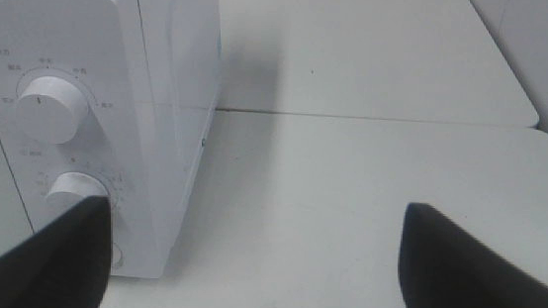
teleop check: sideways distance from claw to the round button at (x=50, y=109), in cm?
left: 11 cm
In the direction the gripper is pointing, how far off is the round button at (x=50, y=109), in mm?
roughly 161 mm
